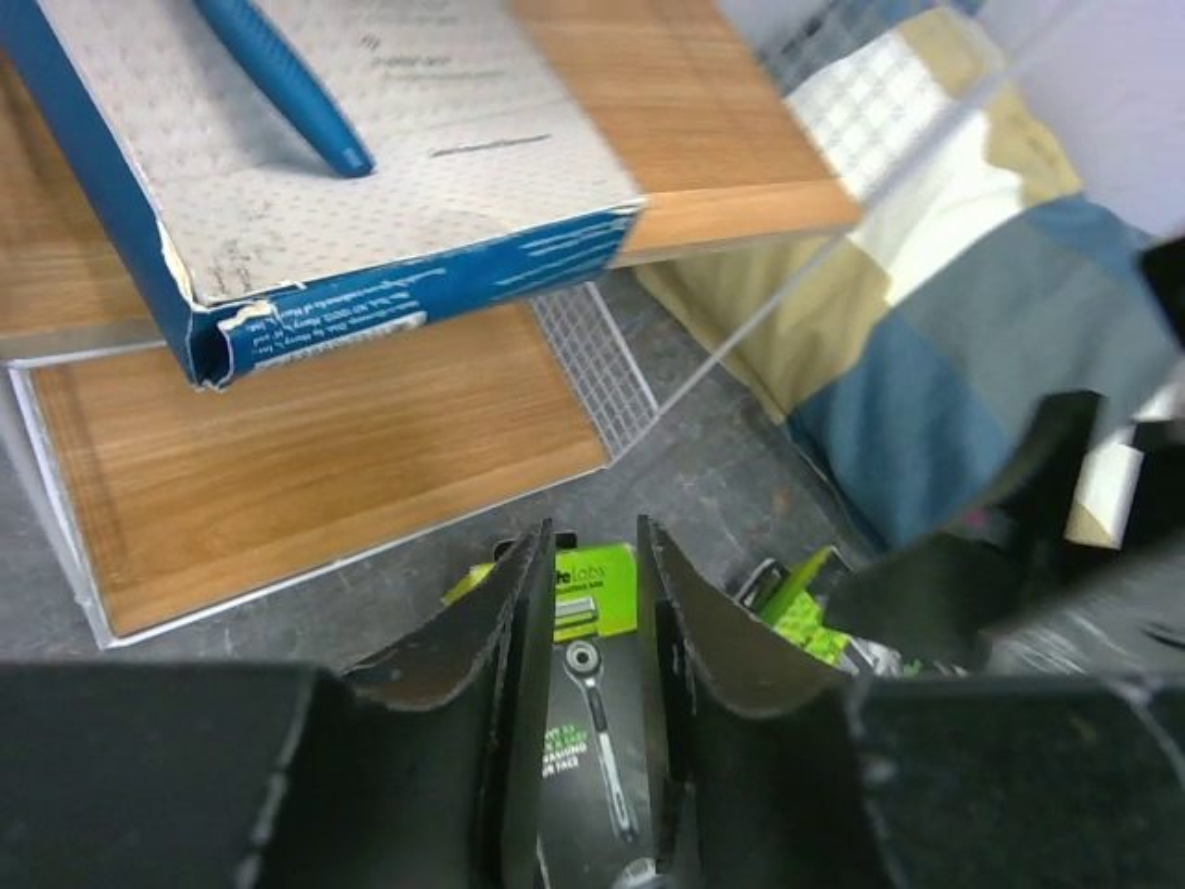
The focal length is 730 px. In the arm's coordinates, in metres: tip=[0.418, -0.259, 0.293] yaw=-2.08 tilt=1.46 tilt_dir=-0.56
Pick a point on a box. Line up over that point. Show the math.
Box: at (265, 260)
Where the gripper would land: (372, 752)
Gap right in the picture ≈ -0.073 m
Gap up in the picture ≈ 0.040 m
Picture right, in the arm's axes = (cos(yaw), sin(yaw)) = (cos(-2.08), sin(-2.08)) = (-0.487, -0.873)
Picture up, in the arm's axes = (-sin(yaw), cos(yaw)) = (0.873, -0.487)
Move = gap right × picture right + gap up × picture up = -0.073 × (-0.487, -0.873) + 0.040 × (0.873, -0.487) = (0.070, 0.044) m
New position = tip + move = (0.418, -0.259) + (0.070, 0.044) = (0.488, -0.215) m
Length of the move = √(0.070² + 0.044²) = 0.083 m
Lined up before moving (within 0.02 m)? 0.083 ≥ 0.02, so no
